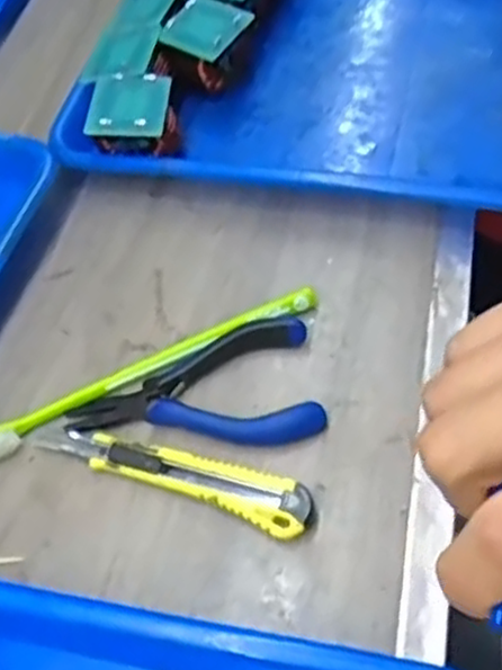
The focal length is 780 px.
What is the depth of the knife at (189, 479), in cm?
36.9
